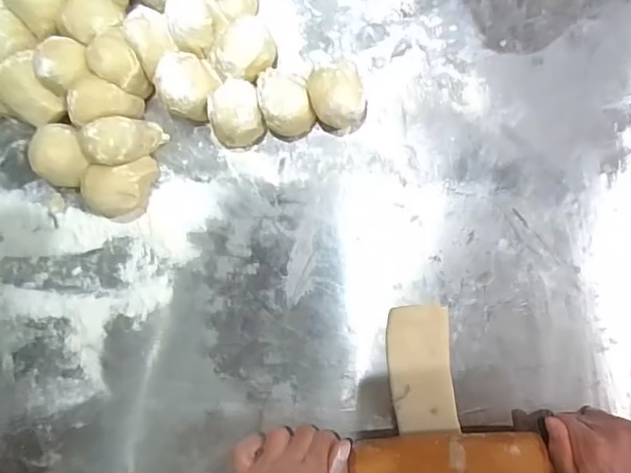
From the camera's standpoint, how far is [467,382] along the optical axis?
470 millimetres

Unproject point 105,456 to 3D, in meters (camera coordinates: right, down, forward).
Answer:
(-0.200, 0.213, 0.519)

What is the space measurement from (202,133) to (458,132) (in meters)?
0.25

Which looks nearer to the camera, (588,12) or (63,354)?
(588,12)

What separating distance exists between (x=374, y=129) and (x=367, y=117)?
0.043 feet

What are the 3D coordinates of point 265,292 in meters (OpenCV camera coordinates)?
(-0.046, 0.054, 0.504)

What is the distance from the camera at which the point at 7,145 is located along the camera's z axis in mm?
550

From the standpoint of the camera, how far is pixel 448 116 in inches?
19.23

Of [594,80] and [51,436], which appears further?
[51,436]

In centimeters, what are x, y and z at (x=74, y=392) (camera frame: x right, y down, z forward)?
(-22.9, 15.1, 52.3)

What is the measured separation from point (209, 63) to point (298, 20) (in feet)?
0.32

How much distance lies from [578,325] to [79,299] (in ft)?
1.57

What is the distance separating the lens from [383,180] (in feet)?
1.61

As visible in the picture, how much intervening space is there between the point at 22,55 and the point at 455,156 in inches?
15.86

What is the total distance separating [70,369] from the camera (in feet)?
1.72

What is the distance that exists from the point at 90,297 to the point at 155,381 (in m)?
0.10

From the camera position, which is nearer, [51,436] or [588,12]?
[588,12]

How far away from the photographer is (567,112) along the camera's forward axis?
47.4cm

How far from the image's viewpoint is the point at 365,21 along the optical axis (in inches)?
19.76

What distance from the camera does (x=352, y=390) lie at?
48.6cm

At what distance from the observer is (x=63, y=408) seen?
1.725ft
